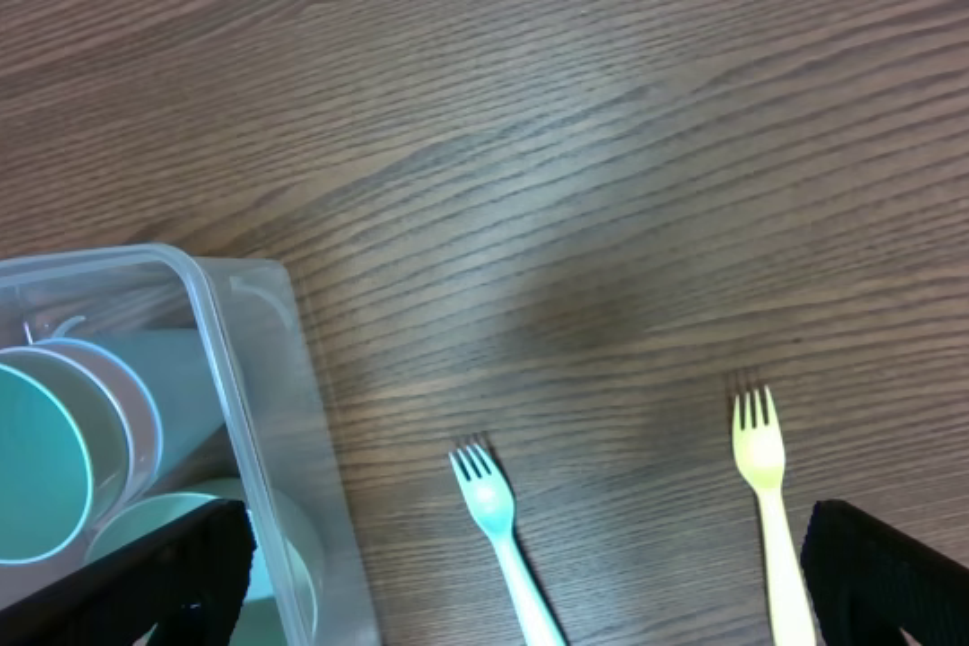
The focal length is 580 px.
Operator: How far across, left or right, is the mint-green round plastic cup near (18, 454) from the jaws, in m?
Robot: 0.184 metres left.
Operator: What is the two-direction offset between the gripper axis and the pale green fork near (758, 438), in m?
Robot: 0.123 metres right, then 0.110 metres down.
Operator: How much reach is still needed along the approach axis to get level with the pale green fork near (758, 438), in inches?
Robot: About 7.0 inches.
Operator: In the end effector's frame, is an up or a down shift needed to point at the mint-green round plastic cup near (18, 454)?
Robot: Down.
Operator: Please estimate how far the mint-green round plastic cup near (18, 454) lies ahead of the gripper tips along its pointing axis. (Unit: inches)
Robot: About 3.9 inches.
